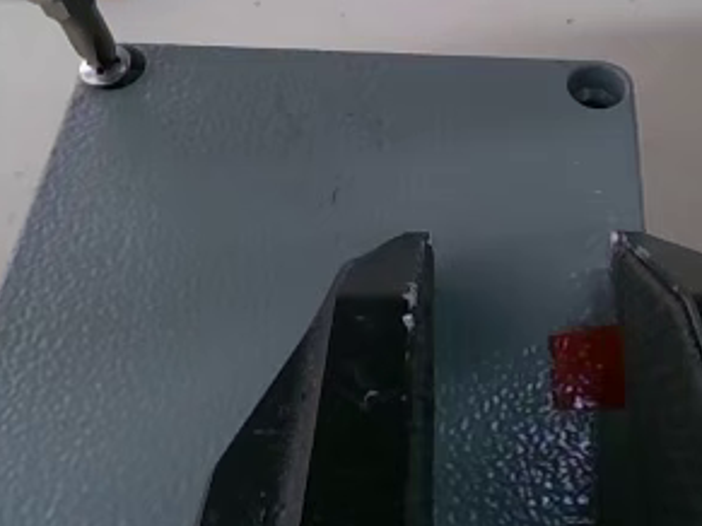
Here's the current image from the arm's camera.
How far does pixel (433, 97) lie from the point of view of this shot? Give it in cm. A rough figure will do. 12 cm
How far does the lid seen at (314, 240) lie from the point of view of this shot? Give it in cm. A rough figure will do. 11 cm
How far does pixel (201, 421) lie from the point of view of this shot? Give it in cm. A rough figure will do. 10 cm
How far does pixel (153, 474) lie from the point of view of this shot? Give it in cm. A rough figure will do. 10 cm
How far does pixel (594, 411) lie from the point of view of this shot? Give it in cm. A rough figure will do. 10 cm
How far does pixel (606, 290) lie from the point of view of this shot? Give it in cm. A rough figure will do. 10 cm
